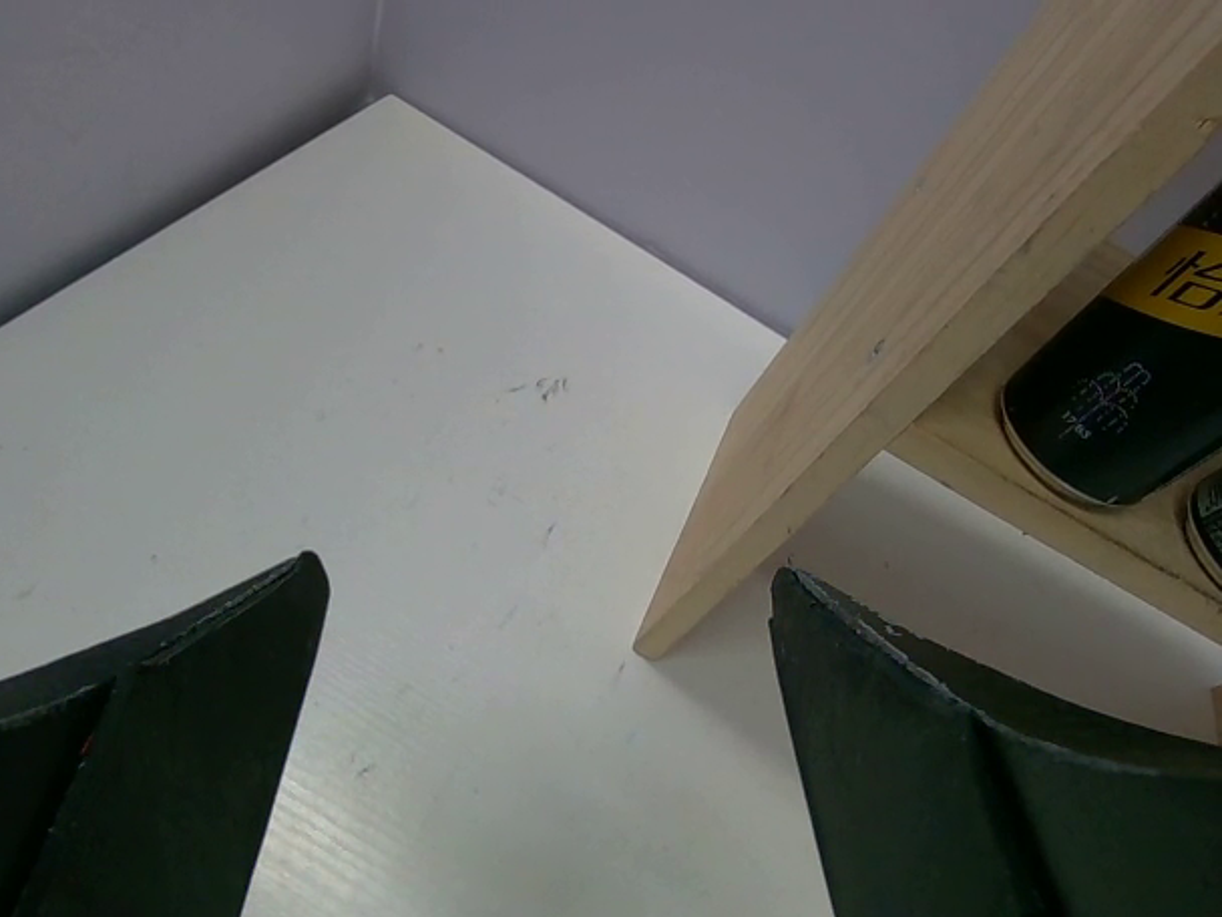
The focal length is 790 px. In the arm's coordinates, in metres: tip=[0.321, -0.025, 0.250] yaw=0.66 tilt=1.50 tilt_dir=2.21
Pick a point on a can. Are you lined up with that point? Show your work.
Can: at (1112, 411)
Spot straight below the gripper: (380, 834)
Error right in the image ≈ 0.162 m
Error up in the image ≈ 0.078 m
Image right, in the arm's axes = (cos(yaw), sin(yaw)) = (cos(0.66), sin(0.66)) = (0.790, 0.613)
Image up, in the arm's axes = (-sin(yaw), cos(yaw)) = (-0.613, 0.790)
Move = error right × image right + error up × image up = 0.162 × (0.790, 0.613) + 0.078 × (-0.613, 0.790) = (0.080, 0.161) m
Goal = tip + move = (0.321, -0.025) + (0.080, 0.161) = (0.401, 0.136) m
Length of the move = √(0.080² + 0.161²) = 0.180 m
Lined up (within 0.02 m)? 0.180 ≥ 0.02, so no
